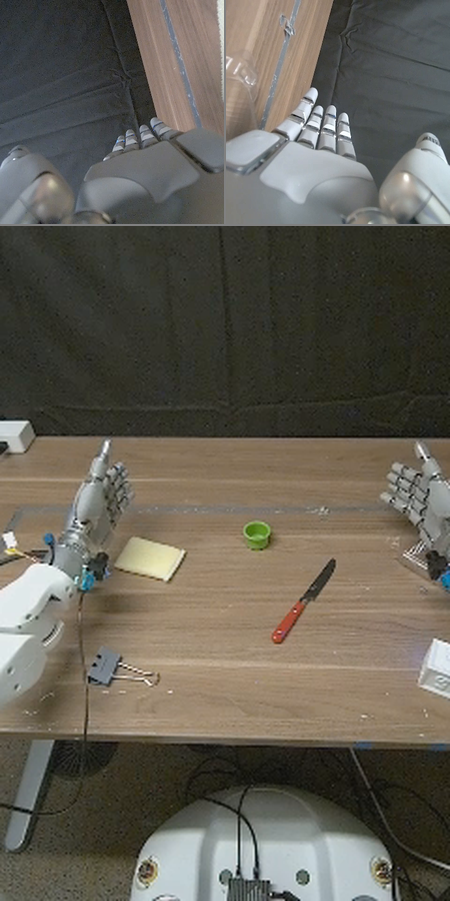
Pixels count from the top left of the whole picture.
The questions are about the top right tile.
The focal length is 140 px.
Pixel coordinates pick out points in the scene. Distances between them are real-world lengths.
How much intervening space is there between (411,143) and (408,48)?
13.99 inches

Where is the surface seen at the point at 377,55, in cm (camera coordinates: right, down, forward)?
(15.8, -20.5, 54.7)

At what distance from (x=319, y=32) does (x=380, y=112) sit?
335mm

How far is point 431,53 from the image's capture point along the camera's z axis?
1.851ft

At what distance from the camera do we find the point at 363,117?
20.64 inches

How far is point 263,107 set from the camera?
0.225 metres

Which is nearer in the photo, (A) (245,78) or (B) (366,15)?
(A) (245,78)

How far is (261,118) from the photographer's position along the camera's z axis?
0.228 m

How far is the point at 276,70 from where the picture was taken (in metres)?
0.240

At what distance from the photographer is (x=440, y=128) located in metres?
0.543

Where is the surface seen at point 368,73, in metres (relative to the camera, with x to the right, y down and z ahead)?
(0.119, -0.137, 0.538)

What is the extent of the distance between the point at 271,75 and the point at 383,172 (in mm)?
482

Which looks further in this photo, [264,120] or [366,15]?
[366,15]

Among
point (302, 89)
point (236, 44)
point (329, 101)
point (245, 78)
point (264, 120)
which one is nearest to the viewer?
point (236, 44)

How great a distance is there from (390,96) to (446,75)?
267 mm

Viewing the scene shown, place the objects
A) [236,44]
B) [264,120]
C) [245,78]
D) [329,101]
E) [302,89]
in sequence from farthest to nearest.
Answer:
[329,101], [302,89], [264,120], [245,78], [236,44]

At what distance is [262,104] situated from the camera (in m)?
0.222

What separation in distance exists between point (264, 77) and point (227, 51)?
0.240 ft

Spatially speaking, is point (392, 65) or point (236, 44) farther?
point (392, 65)

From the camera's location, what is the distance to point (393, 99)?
53.8cm

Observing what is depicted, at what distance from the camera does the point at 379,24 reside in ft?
1.828

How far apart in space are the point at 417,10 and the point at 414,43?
0.131 m

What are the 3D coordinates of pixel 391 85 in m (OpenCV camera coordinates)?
(0.213, -0.096, 0.542)
